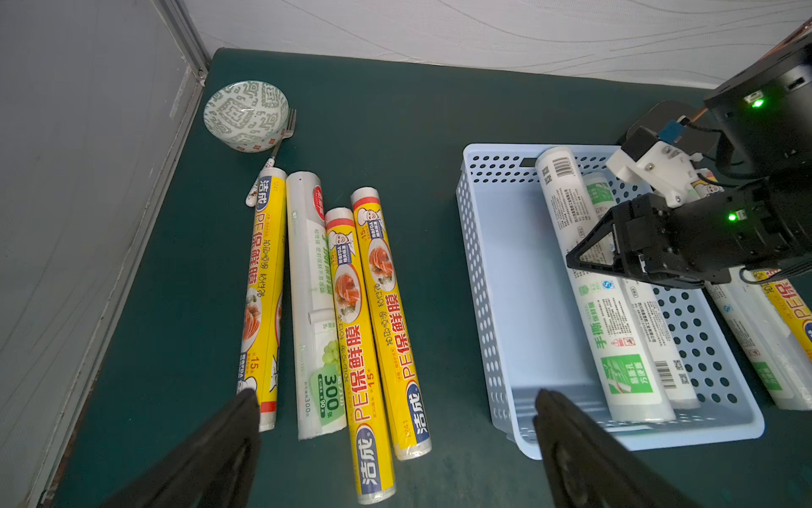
(1) how wide would u say the yellow rolls at column 385, row 324 is
I need it in cm.
Solution: about 3.7 cm
(2) distance the yellow rolls at column 385, row 324 and the basket at column 487, row 286
I need it in cm.
Solution: about 12.0 cm
(3) Depth of the yellow rolls at column 385, row 324 from the viewer? I need it in cm.
Solution: about 32.5 cm
